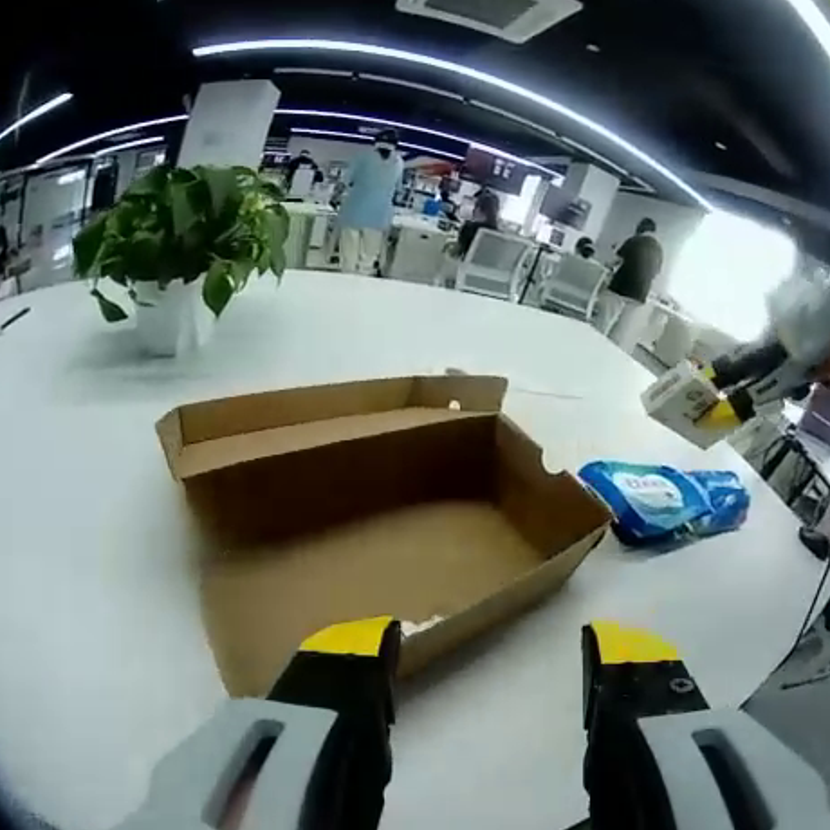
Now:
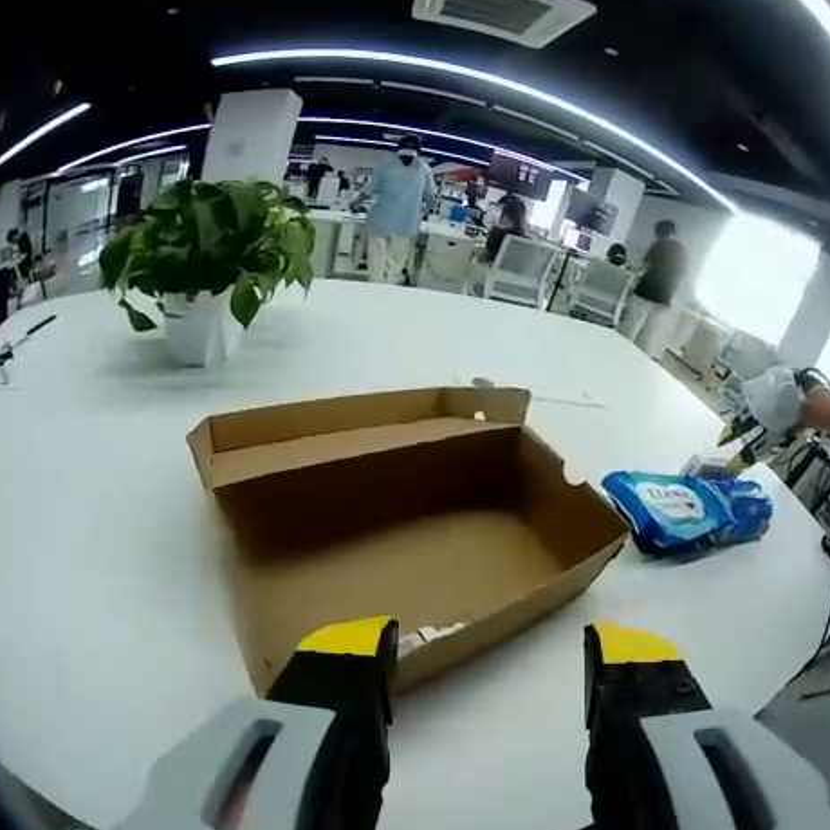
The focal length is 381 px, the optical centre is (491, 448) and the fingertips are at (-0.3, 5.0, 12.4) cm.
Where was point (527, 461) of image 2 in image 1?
[504, 450]
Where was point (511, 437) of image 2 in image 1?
[487, 426]
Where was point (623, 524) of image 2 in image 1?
[602, 513]
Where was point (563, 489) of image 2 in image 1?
[542, 478]
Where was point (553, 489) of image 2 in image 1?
[530, 479]
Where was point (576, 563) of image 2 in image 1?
[556, 554]
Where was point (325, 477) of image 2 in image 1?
[296, 467]
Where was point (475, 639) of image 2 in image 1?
[456, 633]
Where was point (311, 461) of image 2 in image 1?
[281, 450]
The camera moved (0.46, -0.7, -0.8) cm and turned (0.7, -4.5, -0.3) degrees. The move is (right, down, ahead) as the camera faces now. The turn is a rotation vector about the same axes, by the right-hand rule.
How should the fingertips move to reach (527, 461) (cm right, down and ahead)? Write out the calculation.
Same point in image 1: (504, 450)
Lens distortion: small
Corrected for the turn = (504, 450) rotated by (-0.7, 4.5, 0.3) degrees = (534, 455)
Parallax in x = 534 - 527 = 7 px, too small to triangulate
Depth by eye ≈ 37.2 cm
Right of the camera = (x - centre x) * depth / focal length = (527 - 491) * 37.2 / 381 = 3.5 cm
Down from the camera = (y - centre y) * depth / focal length = (461 - 448) * 37.2 / 381 = 1.3 cm
Offset = (right, down, depth) - fingertips = (3.5, 1.3, 37.2) - (-0.3, 5.0, 12.4) = (3.8, -3.7, 24.8) cm
Between the fingers? no
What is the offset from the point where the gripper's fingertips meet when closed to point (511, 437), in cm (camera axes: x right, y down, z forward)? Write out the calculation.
Same point in image 1: (487, 426)
Lens distortion: small
Corrected for the turn = (487, 426) rotated by (-0.7, 4.5, 0.3) degrees = (517, 431)
Parallax in x = 517 - 511 = 6 px, too small to triangulate
Depth by eye ≈ 37.6 cm
Right of the camera = (x - centre x) * depth / focal length = (511 - 491) * 37.6 / 381 = 2.0 cm
Down from the camera = (y - centre y) * depth / focal length = (437 - 448) * 37.6 / 381 = -1.1 cm
Offset = (right, down, depth) - fingertips = (2.0, -1.1, 37.6) - (-0.3, 5.0, 12.4) = (2.3, -6.1, 25.2) cm
Between the fingers? no
